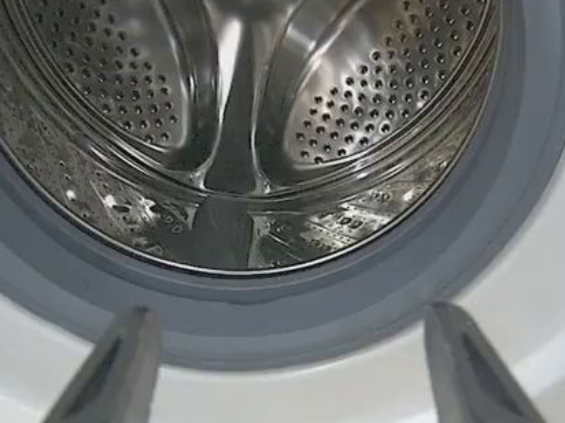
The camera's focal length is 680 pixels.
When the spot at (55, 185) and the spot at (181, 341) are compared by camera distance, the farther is the spot at (55, 185).
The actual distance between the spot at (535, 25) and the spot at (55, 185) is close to 32.5 centimeters.
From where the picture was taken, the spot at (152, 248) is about 48.9 centimeters away.
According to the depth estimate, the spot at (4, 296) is 39.0 centimeters from the camera.
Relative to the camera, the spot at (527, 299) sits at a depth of 38.1 centimeters.
